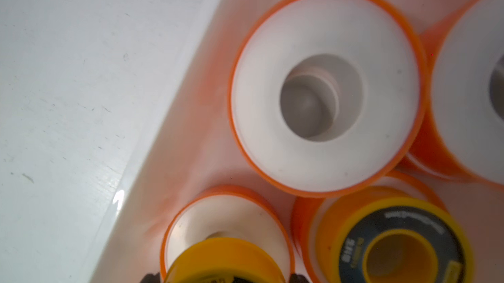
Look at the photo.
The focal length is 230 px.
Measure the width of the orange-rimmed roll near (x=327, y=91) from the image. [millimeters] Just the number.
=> 71
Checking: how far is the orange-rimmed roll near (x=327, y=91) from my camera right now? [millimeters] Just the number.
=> 105
